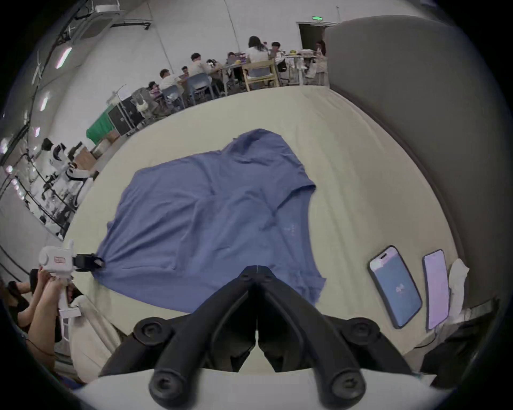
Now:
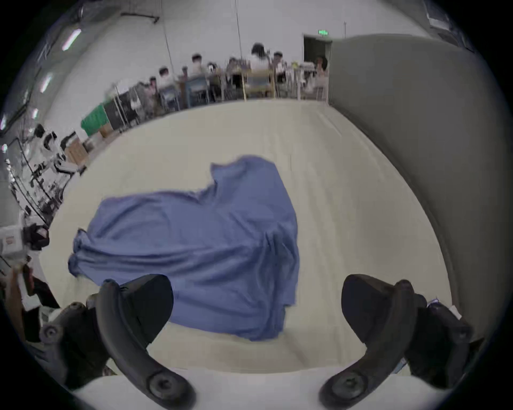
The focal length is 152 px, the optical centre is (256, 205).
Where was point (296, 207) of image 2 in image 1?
[307, 172]
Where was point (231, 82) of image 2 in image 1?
[233, 76]
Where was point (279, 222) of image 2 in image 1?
[294, 184]
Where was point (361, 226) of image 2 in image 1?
[364, 184]
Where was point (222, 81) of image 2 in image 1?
[224, 76]
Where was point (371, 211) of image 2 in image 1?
[372, 173]
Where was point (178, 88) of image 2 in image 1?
[180, 87]
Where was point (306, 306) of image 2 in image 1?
[324, 248]
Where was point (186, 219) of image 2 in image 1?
[214, 190]
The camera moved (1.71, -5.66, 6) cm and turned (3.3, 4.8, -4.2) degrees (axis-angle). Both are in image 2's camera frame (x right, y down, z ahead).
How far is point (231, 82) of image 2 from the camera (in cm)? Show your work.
Same point in image 1: (233, 76)
Lens distortion: too large to triangulate
Depth: about 292.5 cm
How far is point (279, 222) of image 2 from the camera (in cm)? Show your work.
Same point in image 1: (294, 184)
Lens distortion: small
Without the rotation = (294, 184) rotated by (-3.3, -4.8, 4.2) degrees = (282, 195)
Parallax in y = 195 - 222 = -27 px
Pixels from centre = 195 - 205 = -10 px
Depth = (focal length * move down - pixels from centre * move ahead) / parallax = (152 * (-5.66) - (-10) * 6) / (-27) = (-860.32 - (-60)) / (-27) = -800.32 / (-27) = 29.6 cm
